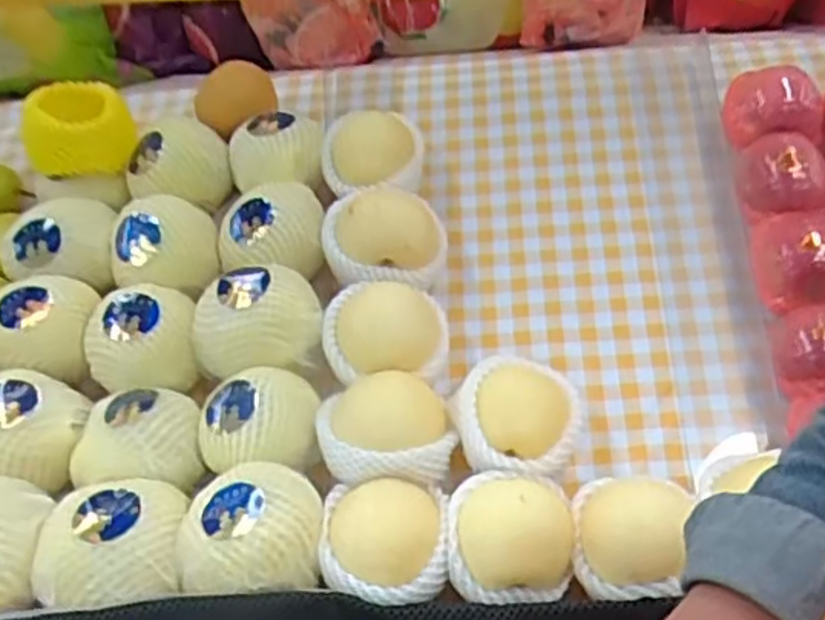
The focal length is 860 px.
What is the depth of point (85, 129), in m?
0.85
